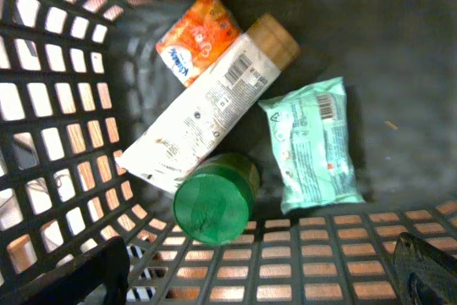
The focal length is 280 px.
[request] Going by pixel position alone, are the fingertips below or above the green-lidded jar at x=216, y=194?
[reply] The fingertips appear below the green-lidded jar at x=216, y=194 in the image.
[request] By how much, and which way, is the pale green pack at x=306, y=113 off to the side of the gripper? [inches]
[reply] My estimate is 1.6 inches to the right.
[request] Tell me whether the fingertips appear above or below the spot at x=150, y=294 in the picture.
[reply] The fingertips appear above the spot at x=150, y=294 in the picture.
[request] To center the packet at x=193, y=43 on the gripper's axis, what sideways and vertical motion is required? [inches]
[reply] The in-plane displacement from the gripper axis to the packet at x=193, y=43 amounts to 2.5 inches to the left and 2.0 inches up.
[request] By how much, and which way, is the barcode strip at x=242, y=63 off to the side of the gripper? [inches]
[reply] My estimate is 0.7 inches to the left.
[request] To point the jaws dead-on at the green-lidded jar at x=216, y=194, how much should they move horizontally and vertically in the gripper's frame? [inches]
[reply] The gripper should go 1.5 inches to the left and 2.3 inches down.
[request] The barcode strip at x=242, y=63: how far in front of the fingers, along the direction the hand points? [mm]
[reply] 174 millimetres or so.
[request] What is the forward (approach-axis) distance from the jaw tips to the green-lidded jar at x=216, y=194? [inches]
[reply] That'd be 4.7 inches.
